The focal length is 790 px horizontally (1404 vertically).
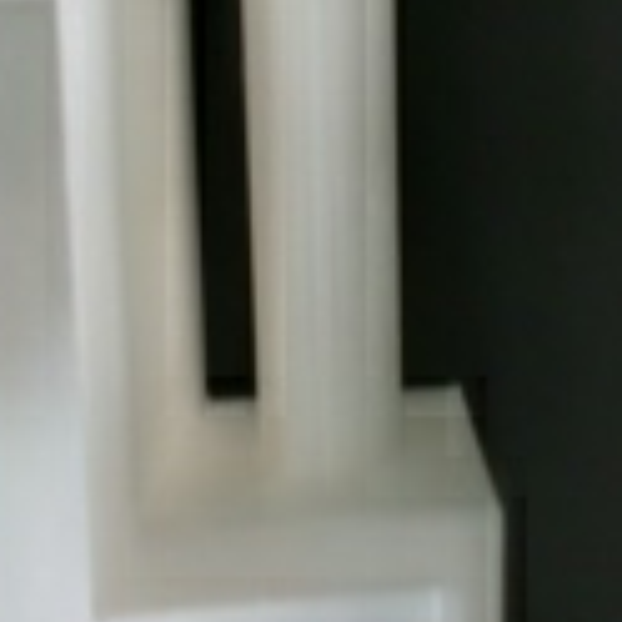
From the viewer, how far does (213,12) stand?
0.104 meters

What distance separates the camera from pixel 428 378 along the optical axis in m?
0.095

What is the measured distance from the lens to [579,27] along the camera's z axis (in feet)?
0.296

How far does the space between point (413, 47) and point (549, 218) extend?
20mm

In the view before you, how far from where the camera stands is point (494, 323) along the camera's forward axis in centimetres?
9.4

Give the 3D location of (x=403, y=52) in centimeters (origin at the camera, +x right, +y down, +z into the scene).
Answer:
(1.1, -1.7, 9.1)

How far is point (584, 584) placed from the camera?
9.6cm

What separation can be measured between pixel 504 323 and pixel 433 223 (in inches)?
0.43

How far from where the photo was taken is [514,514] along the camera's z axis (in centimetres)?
9.6

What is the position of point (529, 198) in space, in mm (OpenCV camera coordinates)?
(26, -8, 92)

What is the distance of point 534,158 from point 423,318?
1.7cm

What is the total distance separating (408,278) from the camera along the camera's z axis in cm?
9.4

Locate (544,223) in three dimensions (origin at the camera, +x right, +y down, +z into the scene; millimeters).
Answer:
(28, -6, 92)

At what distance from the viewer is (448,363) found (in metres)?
0.095

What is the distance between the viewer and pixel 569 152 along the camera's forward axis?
0.300 ft

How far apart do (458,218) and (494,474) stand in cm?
1.8

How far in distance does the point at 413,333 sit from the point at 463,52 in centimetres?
1.9

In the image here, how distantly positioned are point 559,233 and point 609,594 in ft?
0.088
